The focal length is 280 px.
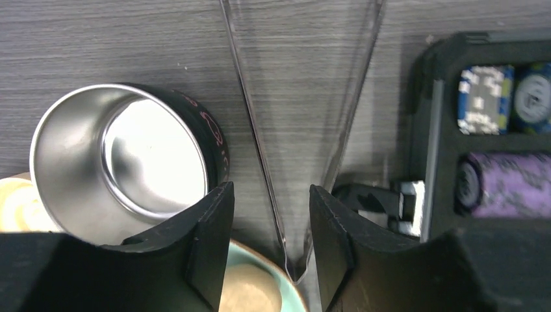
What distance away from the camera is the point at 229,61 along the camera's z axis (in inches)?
8.59

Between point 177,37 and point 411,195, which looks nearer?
point 411,195

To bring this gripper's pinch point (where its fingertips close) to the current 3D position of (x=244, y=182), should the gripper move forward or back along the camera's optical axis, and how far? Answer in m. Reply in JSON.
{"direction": "forward", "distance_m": 0.088}

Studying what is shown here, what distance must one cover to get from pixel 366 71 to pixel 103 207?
228 millimetres

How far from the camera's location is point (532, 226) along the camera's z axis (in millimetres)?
172

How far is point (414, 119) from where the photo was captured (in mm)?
191

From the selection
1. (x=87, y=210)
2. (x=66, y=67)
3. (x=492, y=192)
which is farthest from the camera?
(x=66, y=67)

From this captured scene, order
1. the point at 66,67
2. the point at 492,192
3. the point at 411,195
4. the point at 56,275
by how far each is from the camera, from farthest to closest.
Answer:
the point at 66,67 > the point at 411,195 > the point at 492,192 > the point at 56,275

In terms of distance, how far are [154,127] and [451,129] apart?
0.687 feet

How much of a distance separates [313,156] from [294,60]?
3.03 inches

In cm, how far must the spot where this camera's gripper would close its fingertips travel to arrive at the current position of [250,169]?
8.8

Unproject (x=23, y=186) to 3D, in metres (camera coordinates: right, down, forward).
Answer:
(-0.209, 0.024, 0.230)

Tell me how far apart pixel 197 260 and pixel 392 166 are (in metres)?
0.185

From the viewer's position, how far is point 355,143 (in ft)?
0.735

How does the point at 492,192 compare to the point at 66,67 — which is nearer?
the point at 492,192

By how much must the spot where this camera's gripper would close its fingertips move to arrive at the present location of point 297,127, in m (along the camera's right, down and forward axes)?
(0.020, -0.042, 0.075)

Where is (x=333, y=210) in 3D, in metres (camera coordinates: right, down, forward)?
(0.022, 0.020, 0.105)

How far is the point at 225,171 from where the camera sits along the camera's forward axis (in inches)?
8.41

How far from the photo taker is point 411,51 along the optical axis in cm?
20.7

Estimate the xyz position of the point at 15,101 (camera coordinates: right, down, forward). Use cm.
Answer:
(-22.3, -4.8, 23.8)

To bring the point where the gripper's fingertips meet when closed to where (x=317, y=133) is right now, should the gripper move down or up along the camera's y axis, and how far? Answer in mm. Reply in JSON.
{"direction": "up", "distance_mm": 37}

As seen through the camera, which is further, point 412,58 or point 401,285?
point 412,58

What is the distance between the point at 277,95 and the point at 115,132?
0.134 m

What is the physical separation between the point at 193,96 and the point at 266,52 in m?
0.068

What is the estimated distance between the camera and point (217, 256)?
11.2cm

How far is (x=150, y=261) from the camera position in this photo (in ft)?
0.171

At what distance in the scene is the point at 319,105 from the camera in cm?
22.0
